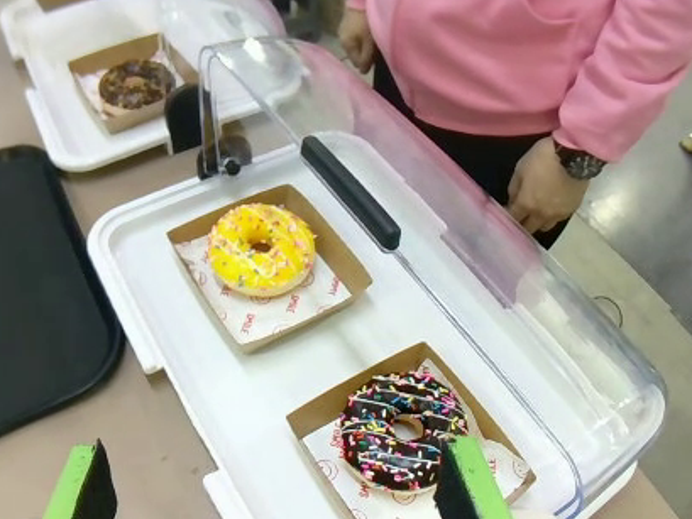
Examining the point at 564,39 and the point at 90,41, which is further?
the point at 90,41

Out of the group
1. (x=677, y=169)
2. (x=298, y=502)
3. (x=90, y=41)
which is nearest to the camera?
(x=298, y=502)

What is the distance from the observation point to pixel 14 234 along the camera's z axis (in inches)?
22.04

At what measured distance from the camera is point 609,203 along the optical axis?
6.197 ft

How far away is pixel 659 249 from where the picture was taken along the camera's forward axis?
1769 millimetres

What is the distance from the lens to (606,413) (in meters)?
0.317

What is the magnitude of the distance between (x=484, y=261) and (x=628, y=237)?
1627 millimetres

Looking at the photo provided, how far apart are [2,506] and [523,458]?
39.8 centimetres

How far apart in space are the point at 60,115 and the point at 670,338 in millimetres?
1556

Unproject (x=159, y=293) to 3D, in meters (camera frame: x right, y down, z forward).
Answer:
(-0.164, 0.030, 0.525)

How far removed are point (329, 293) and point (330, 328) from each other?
0.035m

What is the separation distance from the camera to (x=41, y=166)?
0.621m

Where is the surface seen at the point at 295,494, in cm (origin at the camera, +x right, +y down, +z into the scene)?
(-3.6, 17.1, 42.3)

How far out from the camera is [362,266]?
20.73 inches

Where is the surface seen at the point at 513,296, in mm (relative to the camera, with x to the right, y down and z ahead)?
(98, 22, 349)

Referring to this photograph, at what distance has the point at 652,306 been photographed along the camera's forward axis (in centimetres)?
159.4

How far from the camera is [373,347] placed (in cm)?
50.8

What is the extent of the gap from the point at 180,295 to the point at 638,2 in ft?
1.562

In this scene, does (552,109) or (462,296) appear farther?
(552,109)

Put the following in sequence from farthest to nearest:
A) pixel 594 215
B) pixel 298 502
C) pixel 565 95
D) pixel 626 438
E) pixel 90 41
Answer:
pixel 594 215 > pixel 90 41 > pixel 565 95 > pixel 298 502 > pixel 626 438

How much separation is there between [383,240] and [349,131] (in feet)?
0.428

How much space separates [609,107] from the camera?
0.505 m
